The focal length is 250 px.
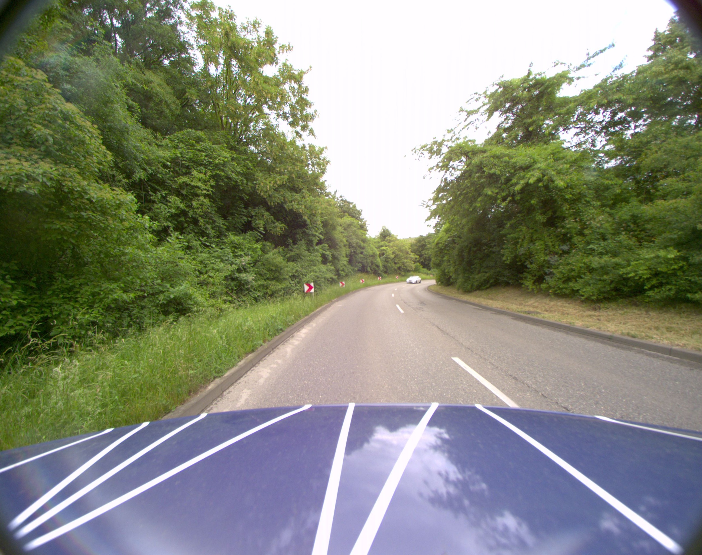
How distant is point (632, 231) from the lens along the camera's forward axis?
26.8 ft

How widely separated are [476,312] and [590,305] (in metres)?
3.53

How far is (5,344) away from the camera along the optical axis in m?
3.00

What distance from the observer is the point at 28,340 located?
301cm

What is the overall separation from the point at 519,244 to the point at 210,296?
1234 centimetres

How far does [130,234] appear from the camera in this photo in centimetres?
428

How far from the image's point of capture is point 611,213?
882 centimetres

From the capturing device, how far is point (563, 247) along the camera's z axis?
9.60 m

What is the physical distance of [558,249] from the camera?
946 centimetres

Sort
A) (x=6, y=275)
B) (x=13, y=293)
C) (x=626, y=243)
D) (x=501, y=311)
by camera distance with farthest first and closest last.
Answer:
(x=501, y=311)
(x=626, y=243)
(x=13, y=293)
(x=6, y=275)

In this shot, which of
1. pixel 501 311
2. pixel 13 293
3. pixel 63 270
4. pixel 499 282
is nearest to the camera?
pixel 13 293

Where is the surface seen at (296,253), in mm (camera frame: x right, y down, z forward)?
(-3368, -1611, 14909)

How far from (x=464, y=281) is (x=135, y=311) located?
18.2m

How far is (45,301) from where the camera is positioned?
3830mm

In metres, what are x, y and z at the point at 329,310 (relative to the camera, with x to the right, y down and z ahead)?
(-1.19, 1.54, 12.74)

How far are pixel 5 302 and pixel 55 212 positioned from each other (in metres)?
1.25

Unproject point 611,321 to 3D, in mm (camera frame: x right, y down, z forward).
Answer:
(7294, 1165, 6941)

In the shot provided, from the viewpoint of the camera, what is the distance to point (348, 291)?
851 inches

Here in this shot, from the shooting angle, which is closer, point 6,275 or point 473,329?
point 6,275

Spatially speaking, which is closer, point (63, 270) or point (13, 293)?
point (13, 293)

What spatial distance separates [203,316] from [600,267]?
1169 centimetres

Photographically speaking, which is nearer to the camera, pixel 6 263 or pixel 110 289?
pixel 6 263

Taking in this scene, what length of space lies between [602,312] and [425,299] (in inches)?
404
